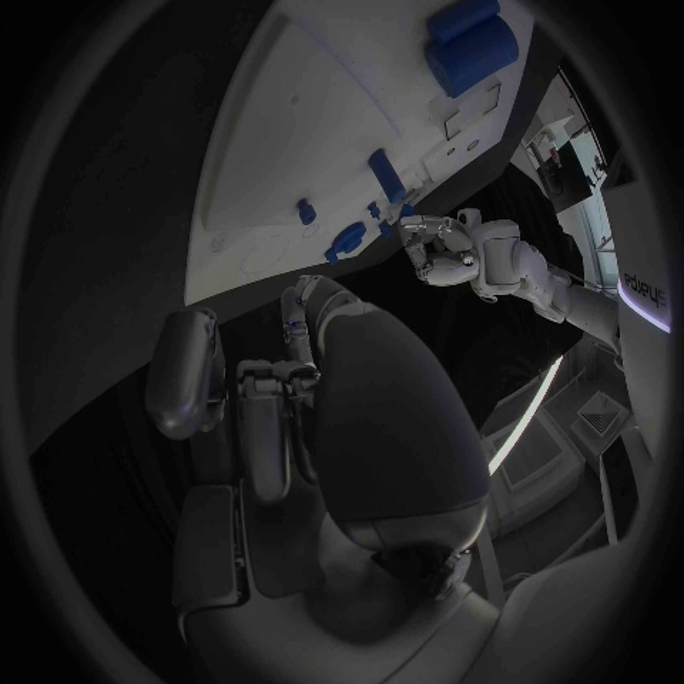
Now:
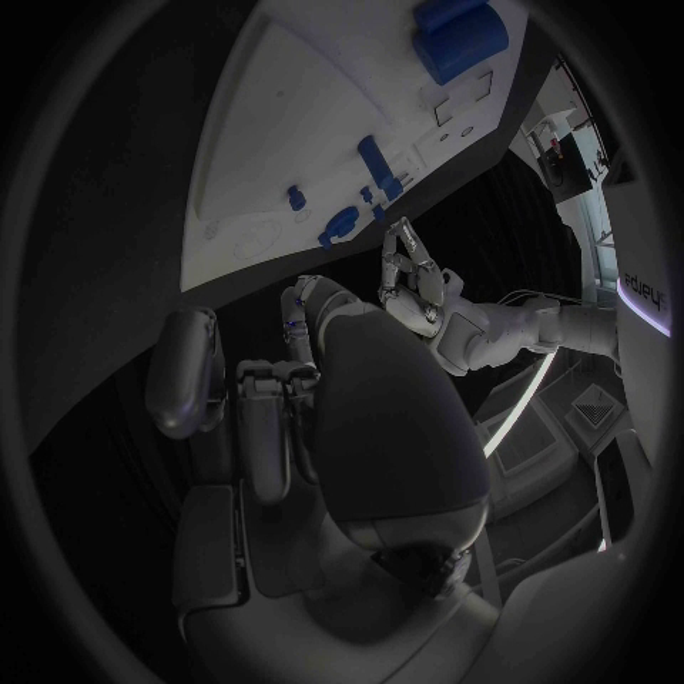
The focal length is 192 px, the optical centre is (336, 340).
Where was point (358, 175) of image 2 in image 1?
[367, 190]
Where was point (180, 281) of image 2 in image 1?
[184, 294]
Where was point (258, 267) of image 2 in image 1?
[264, 282]
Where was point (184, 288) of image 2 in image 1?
[188, 302]
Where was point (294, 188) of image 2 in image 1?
[304, 201]
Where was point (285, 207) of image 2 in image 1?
[295, 221]
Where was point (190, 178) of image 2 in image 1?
[197, 187]
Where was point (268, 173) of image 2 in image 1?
[278, 184]
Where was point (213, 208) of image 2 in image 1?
[220, 219]
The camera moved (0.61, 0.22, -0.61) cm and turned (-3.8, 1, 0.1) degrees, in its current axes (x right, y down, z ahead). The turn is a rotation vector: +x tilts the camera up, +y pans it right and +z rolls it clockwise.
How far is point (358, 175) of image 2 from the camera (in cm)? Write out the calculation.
Match in image 1: (367, 190)
Lens distortion: too large to triangulate
Depth ~ 19.0 cm
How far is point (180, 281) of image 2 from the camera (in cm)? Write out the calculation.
Match in image 1: (184, 294)
Lens distortion: too large to triangulate
Depth ~ 16.0 cm
